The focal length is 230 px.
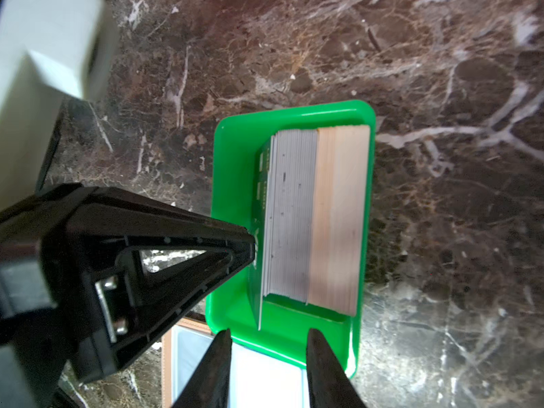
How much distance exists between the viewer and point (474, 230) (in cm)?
12.4

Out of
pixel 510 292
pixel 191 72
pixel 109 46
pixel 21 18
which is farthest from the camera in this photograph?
pixel 191 72

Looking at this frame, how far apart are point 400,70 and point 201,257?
0.15 metres

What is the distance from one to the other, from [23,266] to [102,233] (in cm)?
2.2

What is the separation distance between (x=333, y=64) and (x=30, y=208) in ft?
0.58

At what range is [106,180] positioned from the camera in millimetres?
272

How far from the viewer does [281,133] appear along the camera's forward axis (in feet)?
0.41

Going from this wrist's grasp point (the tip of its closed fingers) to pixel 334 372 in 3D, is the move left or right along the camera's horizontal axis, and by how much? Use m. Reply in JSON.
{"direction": "right", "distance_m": 0.022}

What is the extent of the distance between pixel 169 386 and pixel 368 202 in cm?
23.9

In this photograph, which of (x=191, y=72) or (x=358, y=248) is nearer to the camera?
(x=358, y=248)

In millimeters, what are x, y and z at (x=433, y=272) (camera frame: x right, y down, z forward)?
(92, 37, 131)

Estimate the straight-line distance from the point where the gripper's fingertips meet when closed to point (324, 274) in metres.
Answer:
0.04

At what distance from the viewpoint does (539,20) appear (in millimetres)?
116

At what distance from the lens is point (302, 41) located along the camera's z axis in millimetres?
168

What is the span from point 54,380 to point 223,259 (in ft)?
0.24

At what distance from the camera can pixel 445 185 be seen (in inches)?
5.10

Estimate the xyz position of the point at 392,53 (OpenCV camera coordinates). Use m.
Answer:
(0.072, -0.084, 0.143)

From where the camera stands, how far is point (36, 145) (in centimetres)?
8.9

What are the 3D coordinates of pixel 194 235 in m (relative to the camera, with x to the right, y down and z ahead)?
(-0.036, 0.014, 0.104)

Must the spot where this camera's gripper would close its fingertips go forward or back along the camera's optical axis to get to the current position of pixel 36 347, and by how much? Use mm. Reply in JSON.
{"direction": "back", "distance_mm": 26}

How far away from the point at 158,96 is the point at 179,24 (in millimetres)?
65

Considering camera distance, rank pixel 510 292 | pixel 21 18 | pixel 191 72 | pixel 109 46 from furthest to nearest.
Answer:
1. pixel 191 72
2. pixel 510 292
3. pixel 109 46
4. pixel 21 18

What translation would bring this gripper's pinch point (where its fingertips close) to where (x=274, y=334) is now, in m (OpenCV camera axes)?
(0.005, 0.022, 0.046)

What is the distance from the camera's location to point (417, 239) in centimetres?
13.5

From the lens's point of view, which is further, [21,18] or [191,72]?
[191,72]

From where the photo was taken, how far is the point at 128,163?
0.832 ft

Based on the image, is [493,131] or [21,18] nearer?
[21,18]
